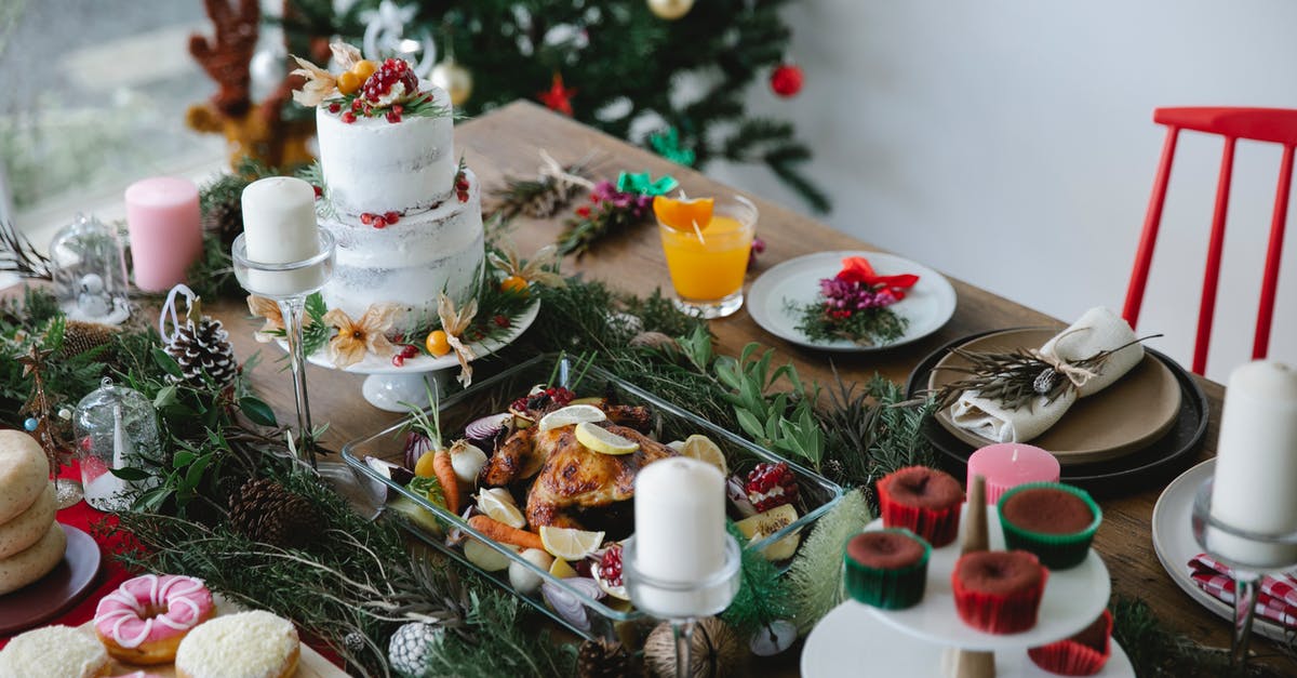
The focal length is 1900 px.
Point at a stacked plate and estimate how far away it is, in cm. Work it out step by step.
Position in the image: (1094, 424)
Endpoints: (907, 387), (1202, 437)
Size in the image = √((1202 − 907)² + (437 − 387)²) = 299 px
True size ≈ 25.7 cm
Depth = focal length × true size / size in the image = 1900 × 25.7 / 299 = 163.3 cm
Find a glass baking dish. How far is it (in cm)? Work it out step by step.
Position in the image: (599, 386)
Endpoints: (343, 456), (841, 488)
Size in the image = √((841 − 343)² + (488 − 456)²) = 499 px
True size ≈ 42.2 cm
Depth = focal length × true size / size in the image = 1900 × 42.2 / 499 = 160.7 cm
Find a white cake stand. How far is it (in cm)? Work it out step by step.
Position in the image: (947, 628)
Endpoints: (806, 645), (1105, 602)
Size in the image = √((1105 − 806)² + (645 − 602)²) = 302 px
True size ≈ 19.1 cm
Depth = focal length × true size / size in the image = 1900 × 19.1 / 302 = 120.2 cm
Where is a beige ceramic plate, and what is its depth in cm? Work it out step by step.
Position in the image: (1091, 414)
Endpoints: (930, 379), (1174, 422)
Size in the image = √((1174 − 930)² + (422 − 379)²) = 248 px
True size ≈ 21.4 cm
Depth = focal length × true size / size in the image = 1900 × 21.4 / 248 = 164.0 cm
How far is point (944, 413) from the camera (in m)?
1.629
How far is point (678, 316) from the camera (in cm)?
183.0
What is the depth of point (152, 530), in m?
1.537
